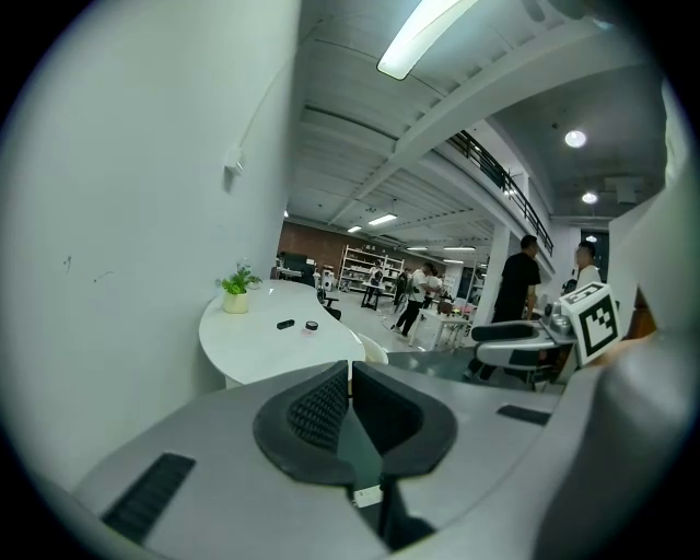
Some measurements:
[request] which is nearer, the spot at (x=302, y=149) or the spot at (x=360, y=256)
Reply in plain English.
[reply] Of the spot at (x=302, y=149) and the spot at (x=360, y=256), the shallower in depth is the spot at (x=302, y=149).
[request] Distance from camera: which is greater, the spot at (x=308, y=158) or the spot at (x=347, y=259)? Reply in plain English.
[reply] Looking at the spot at (x=308, y=158) and the spot at (x=347, y=259), the one further back is the spot at (x=347, y=259).
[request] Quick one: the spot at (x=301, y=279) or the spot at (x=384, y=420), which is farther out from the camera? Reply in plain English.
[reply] Depth comparison of the spot at (x=384, y=420) and the spot at (x=301, y=279): the farther is the spot at (x=301, y=279).
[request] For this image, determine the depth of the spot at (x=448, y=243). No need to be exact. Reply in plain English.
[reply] As far as I can tell, the spot at (x=448, y=243) is 477 cm from the camera.
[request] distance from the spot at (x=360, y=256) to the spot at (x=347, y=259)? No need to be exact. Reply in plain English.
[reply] The 3D distance between the spot at (x=360, y=256) and the spot at (x=347, y=259) comes to 42 cm.
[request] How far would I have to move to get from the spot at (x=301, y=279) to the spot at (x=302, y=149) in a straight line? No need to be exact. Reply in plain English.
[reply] The Euclidean distance from the spot at (x=301, y=279) to the spot at (x=302, y=149) measures 204 cm.
